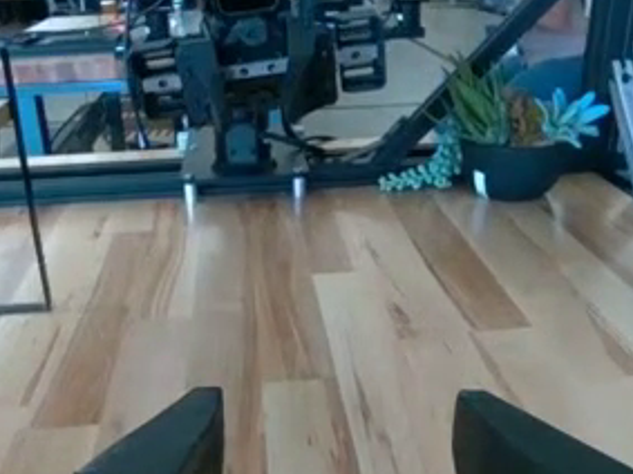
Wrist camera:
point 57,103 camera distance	1782 mm
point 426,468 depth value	345 mm
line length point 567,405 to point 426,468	97 mm
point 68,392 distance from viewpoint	412 mm
